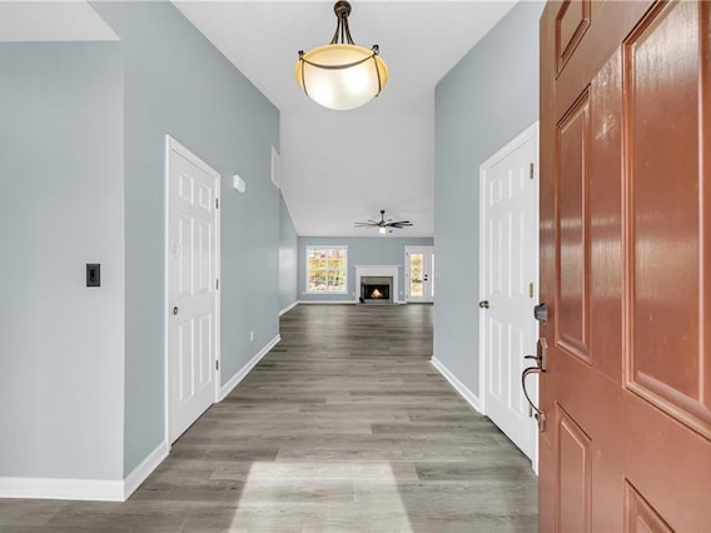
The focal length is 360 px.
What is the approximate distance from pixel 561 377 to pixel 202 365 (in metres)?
2.52

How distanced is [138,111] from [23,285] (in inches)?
42.8

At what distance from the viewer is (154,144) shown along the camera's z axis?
2067mm

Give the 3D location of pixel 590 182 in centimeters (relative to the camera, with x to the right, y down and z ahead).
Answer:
(49, -18, 78)

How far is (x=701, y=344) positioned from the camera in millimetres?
477

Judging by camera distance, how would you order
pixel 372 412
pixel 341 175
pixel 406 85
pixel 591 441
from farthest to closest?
pixel 341 175 > pixel 406 85 > pixel 372 412 > pixel 591 441

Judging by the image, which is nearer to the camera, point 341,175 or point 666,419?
point 666,419

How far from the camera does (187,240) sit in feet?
8.15

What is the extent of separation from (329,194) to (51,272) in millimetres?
6486

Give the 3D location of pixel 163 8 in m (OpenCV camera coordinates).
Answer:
(-1.19, -1.59, 2.16)

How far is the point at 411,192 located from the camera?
7.85 m

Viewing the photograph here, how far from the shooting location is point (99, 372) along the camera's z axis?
1783mm

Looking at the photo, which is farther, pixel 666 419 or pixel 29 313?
pixel 29 313

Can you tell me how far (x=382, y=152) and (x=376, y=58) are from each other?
4.06 m

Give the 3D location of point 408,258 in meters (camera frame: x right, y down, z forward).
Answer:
(1.63, -0.26, 11.39)

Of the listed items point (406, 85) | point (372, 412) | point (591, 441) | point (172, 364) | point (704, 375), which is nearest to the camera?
point (704, 375)

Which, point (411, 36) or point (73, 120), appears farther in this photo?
point (411, 36)

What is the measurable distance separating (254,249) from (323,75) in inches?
84.4

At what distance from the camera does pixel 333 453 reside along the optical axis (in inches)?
88.8

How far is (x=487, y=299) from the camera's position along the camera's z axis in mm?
2824

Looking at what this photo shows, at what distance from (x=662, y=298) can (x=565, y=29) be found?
73 centimetres

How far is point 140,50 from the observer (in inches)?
76.1

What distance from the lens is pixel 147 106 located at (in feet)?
6.51
